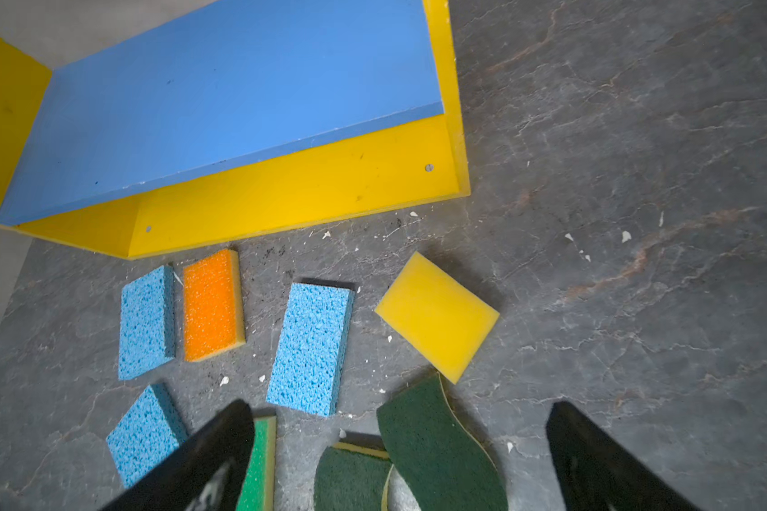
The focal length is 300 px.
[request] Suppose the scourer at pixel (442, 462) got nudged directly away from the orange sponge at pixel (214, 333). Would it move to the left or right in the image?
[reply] right
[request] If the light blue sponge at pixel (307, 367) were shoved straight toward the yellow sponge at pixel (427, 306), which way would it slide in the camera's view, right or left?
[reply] right
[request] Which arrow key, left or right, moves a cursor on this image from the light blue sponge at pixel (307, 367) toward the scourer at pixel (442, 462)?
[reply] right
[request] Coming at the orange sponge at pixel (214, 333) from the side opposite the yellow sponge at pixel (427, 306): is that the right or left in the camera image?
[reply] left
